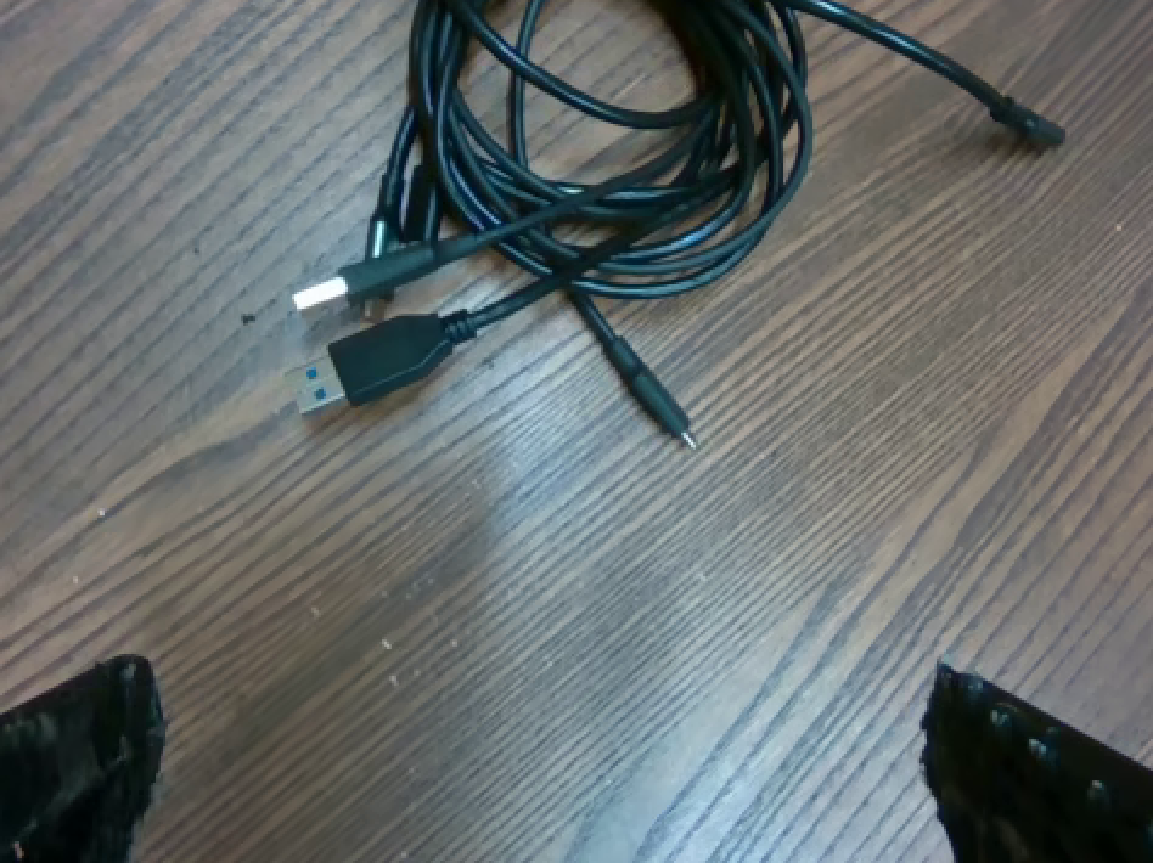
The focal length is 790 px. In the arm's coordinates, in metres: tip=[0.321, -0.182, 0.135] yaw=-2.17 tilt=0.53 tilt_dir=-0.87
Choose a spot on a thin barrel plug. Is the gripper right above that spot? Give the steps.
Thin barrel plug: at (675, 426)
Going straight down, the gripper lands at: (478, 564)
Error right in the image: about 0.058 m
Error up in the image: about 0.042 m
Image right, in the arm's axes = (cos(yaw), sin(yaw)) = (cos(-2.17), sin(-2.17)) = (-0.564, -0.826)
Image up, in the arm's axes = (-sin(yaw), cos(yaw)) = (0.826, -0.564)
Move = error right * image right + error up * image up = 0.058 * (-0.564, -0.826) + 0.042 * (0.826, -0.564) = (0.002, -0.072) m
Target = tip + move = (0.321, -0.182) + (0.002, -0.072) = (0.323, -0.254) m
Length of the move = sqrt(0.002^2 + (-0.072)^2) = 0.072 m
Lined up (within 0.02 m)? 0.072 >= 0.02, so no
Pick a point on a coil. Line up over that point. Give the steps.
Coil: at (604, 156)
Going straight down, the gripper lands at: (478, 564)
Error right in the image: about 0.038 m
Error up in the image: about 0.127 m
Image right, in the arm's axes = (cos(yaw), sin(yaw)) = (cos(-2.17), sin(-2.17)) = (-0.564, -0.826)
Image up, in the arm's axes = (-sin(yaw), cos(yaw)) = (0.826, -0.564)
Move = error right * image right + error up * image up = 0.038 * (-0.564, -0.826) + 0.127 * (0.826, -0.564) = (0.083, -0.103) m
Target = tip + move = (0.321, -0.182) + (0.083, -0.103) = (0.404, -0.285) m
Length of the move = sqrt(0.083^2 + (-0.103)^2) = 0.132 m
Lined up already (within 0.02 m)? 0.132 >= 0.02, so no
